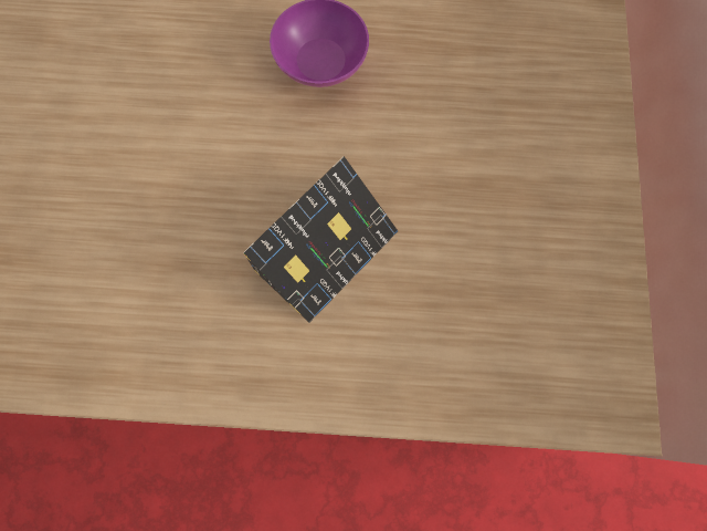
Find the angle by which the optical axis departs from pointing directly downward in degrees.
16
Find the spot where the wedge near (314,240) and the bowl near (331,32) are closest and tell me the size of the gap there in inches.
5
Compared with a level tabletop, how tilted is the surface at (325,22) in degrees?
47
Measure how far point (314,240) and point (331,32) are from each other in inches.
12
